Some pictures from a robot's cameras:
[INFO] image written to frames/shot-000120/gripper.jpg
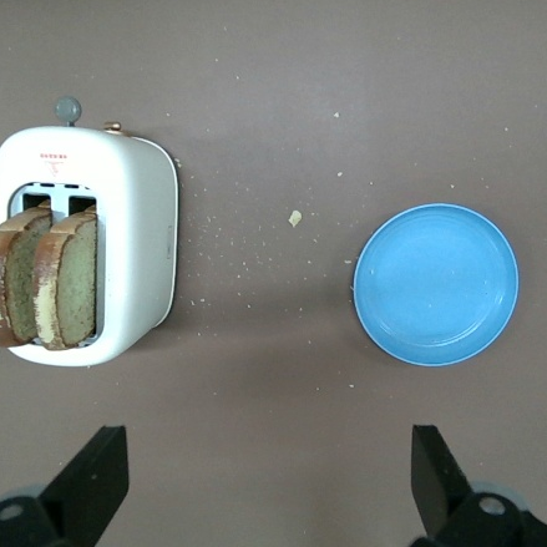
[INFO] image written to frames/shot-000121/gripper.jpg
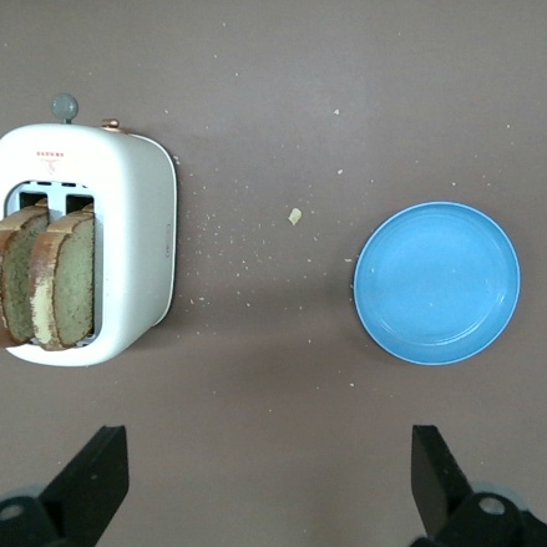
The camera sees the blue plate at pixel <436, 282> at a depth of 59.1 cm.
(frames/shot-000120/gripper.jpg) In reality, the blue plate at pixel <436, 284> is 20.1 cm wide.
